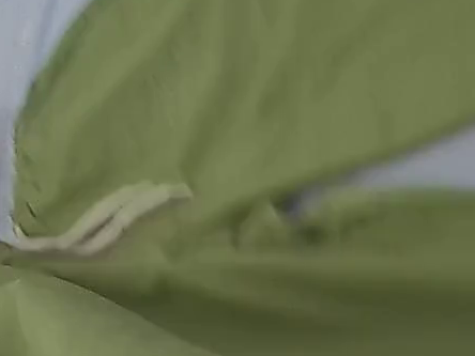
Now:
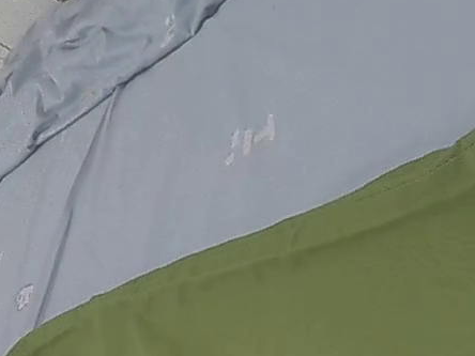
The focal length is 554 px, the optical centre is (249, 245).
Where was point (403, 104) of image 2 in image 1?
out of view
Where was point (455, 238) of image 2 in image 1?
out of view
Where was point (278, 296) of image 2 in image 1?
out of view
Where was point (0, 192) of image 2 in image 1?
out of view
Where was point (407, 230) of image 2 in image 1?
out of view
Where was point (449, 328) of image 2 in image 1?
out of view
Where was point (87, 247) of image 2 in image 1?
out of view
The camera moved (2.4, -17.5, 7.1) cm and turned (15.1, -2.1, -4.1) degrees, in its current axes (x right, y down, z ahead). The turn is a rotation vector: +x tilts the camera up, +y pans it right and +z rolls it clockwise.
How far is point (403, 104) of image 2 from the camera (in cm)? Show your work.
Same point in image 1: out of view, so can't triangulate
Estimated depth ≈ 30.5 cm
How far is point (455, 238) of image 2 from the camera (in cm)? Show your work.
Same point in image 1: out of view, so can't triangulate
Estimated depth ≈ 23.8 cm
